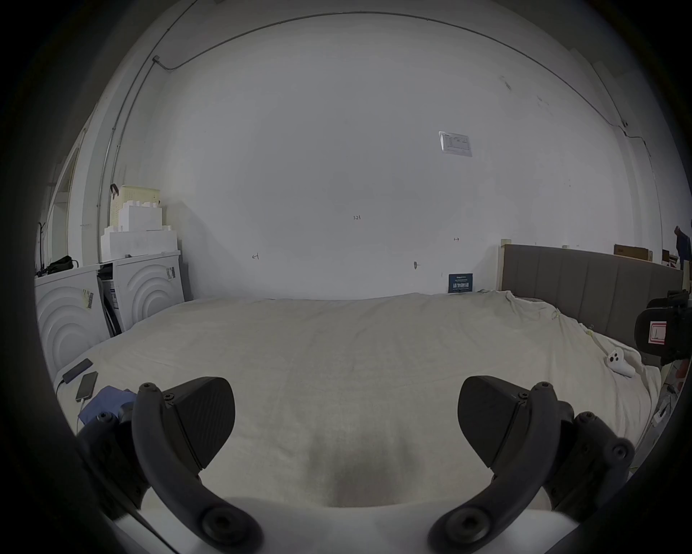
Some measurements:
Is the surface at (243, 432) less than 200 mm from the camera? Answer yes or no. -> No.
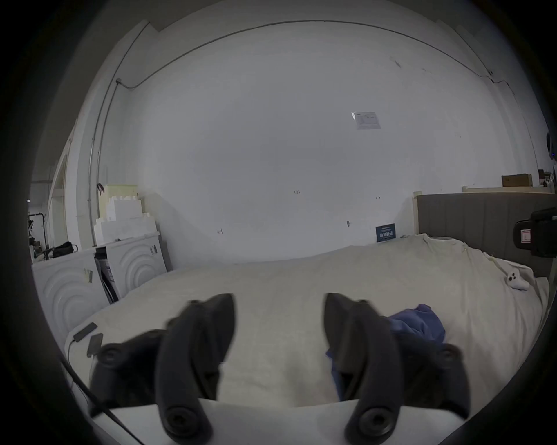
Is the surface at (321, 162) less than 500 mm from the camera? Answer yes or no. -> No.
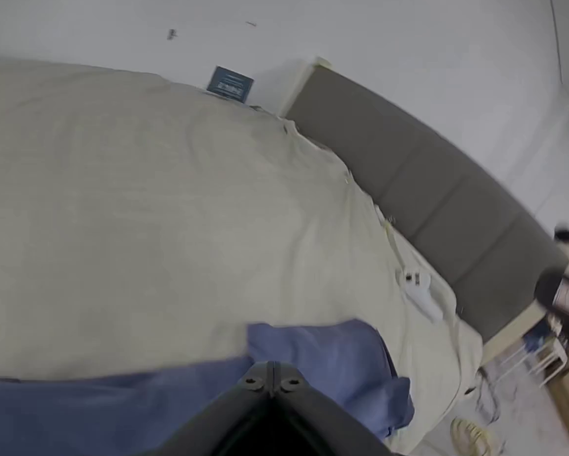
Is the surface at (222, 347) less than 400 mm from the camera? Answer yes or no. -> Yes.
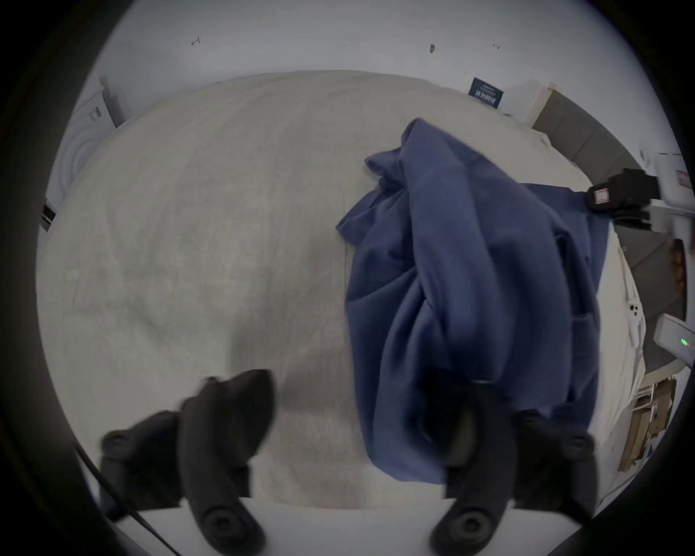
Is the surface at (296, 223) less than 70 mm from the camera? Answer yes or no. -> No.
